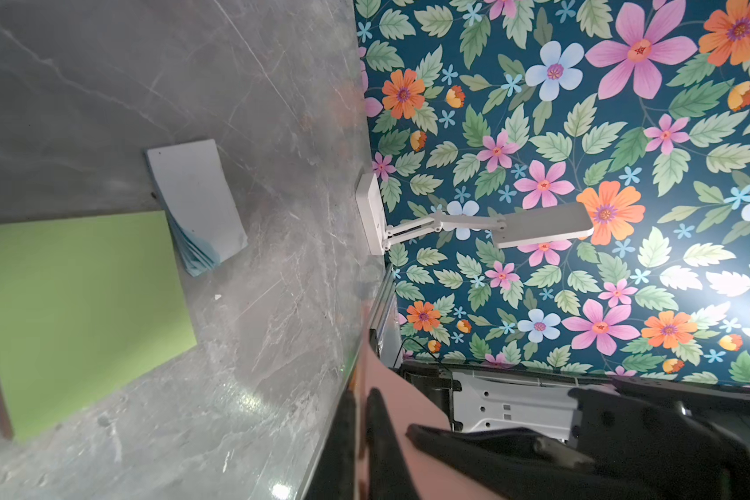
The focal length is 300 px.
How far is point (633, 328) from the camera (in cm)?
65.6
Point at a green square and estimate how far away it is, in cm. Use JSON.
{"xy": [77, 282], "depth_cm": 13.2}
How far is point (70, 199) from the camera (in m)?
0.13
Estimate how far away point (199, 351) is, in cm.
19.4
